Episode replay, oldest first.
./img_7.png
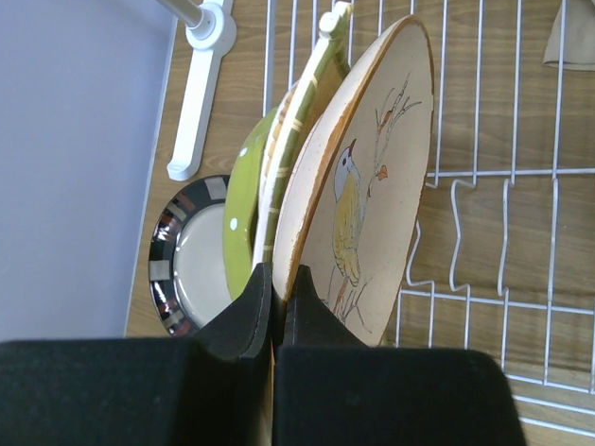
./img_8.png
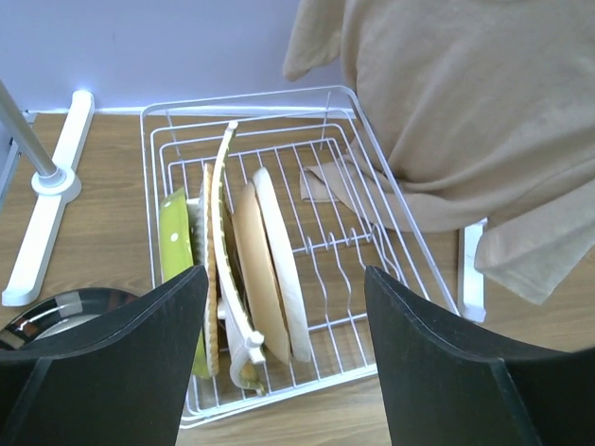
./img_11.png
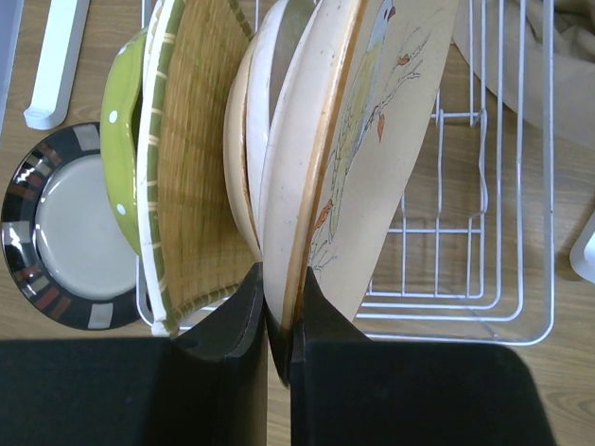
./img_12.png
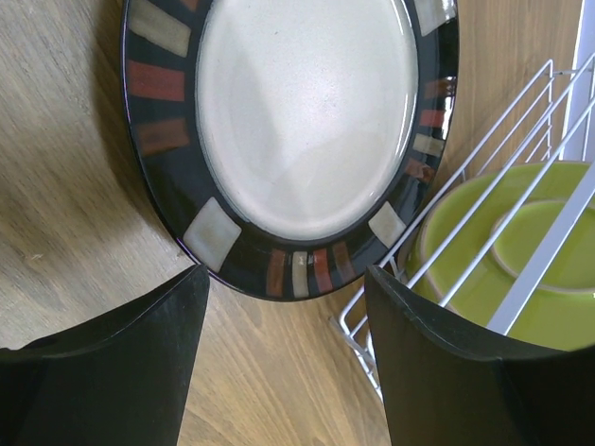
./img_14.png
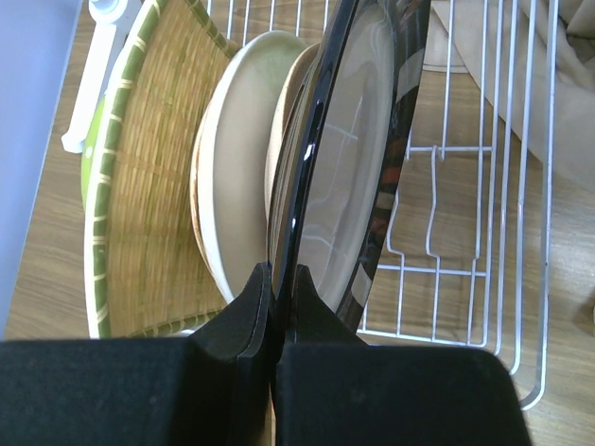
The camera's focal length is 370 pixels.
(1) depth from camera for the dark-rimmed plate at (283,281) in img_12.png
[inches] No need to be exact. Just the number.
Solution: 8
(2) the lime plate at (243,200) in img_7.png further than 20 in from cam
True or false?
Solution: false
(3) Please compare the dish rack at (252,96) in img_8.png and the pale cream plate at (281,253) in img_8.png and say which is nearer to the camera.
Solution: pale cream plate
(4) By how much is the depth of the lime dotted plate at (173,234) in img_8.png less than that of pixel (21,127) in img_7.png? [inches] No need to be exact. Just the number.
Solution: 4
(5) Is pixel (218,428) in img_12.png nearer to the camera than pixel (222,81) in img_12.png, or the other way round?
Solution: pixel (222,81) in img_12.png
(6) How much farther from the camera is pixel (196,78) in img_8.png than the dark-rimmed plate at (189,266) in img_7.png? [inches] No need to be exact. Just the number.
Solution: 6
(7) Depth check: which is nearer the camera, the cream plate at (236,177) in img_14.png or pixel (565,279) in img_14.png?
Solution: cream plate at (236,177) in img_14.png
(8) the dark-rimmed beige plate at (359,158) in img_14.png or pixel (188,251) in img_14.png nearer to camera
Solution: dark-rimmed beige plate at (359,158) in img_14.png
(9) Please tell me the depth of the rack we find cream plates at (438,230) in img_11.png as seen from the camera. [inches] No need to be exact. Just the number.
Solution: 14
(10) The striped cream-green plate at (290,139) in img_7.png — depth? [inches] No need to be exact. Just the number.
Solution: 6
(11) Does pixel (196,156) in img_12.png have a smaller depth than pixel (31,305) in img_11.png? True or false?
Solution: true
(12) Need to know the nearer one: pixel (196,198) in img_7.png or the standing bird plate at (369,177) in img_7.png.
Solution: standing bird plate at (369,177) in img_7.png
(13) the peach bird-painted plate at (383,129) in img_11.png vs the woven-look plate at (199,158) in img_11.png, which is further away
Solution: woven-look plate
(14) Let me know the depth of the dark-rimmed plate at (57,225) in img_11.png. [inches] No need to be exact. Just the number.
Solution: 17
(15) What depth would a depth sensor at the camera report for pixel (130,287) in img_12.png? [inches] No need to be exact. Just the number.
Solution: 7
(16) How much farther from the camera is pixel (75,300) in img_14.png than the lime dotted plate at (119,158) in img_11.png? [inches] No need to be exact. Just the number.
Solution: 10
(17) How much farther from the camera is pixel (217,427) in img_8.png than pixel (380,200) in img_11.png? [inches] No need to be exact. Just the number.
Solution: 8
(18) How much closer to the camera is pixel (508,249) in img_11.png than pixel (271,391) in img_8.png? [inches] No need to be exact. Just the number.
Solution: 3
